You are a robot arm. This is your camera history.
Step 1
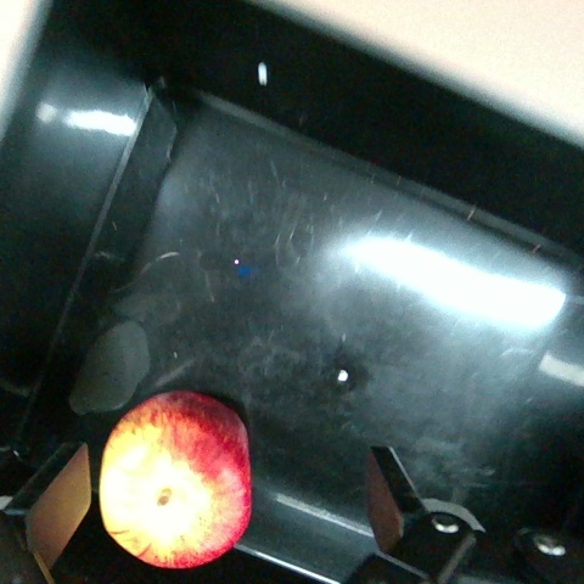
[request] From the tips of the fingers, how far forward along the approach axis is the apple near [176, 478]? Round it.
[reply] 0.02 m.
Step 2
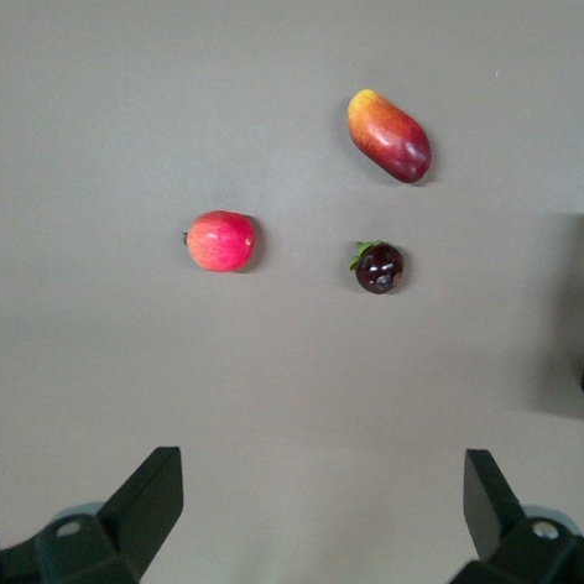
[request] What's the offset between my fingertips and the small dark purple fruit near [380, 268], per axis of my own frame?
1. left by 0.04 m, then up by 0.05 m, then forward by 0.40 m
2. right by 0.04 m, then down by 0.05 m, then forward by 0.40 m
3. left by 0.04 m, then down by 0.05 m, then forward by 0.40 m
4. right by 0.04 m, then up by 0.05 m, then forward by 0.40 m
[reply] 4
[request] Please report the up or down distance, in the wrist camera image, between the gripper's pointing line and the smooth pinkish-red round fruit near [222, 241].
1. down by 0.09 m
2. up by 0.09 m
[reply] 2
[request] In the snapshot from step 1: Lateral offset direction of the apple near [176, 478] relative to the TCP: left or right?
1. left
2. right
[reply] 1
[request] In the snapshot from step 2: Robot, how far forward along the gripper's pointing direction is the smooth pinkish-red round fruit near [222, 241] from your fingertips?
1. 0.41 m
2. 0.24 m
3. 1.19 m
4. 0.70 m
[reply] 1
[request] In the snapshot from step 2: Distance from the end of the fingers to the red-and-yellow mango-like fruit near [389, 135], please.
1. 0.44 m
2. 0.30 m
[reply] 1
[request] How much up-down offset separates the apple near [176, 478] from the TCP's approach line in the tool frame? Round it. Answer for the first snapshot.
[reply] Down by 0.01 m.
